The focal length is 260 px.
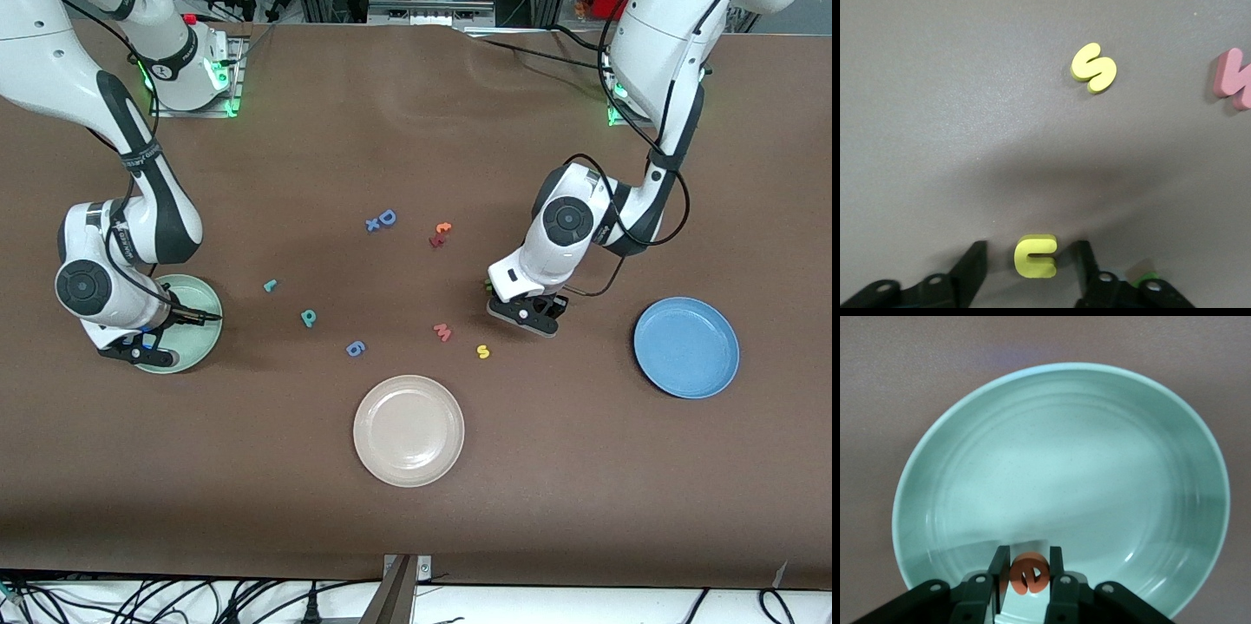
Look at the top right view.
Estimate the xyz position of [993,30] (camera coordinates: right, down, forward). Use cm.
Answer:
(-2.9, -6.9, 14.4)

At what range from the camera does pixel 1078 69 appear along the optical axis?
0.14 m

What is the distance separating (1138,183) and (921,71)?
139 millimetres

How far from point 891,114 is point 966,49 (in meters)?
0.06

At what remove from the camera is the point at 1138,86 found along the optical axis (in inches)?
5.77

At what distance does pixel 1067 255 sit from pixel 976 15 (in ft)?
0.48

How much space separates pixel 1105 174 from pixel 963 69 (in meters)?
0.10

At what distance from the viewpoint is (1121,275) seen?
0.15 metres

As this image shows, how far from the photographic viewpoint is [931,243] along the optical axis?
5.90 inches

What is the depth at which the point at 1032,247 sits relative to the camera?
144 millimetres

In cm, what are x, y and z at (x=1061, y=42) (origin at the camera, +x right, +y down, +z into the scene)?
(0.9, -6.3, 14.5)

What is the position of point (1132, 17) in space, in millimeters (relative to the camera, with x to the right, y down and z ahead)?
(49, -77, 144)

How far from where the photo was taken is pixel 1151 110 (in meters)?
0.15

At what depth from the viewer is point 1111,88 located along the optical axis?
0.15 metres

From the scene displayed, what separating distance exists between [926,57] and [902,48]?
0.048ft

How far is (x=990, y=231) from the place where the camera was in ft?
0.49

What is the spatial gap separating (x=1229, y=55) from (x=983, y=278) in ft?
0.62

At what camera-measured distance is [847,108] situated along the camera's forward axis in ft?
0.47
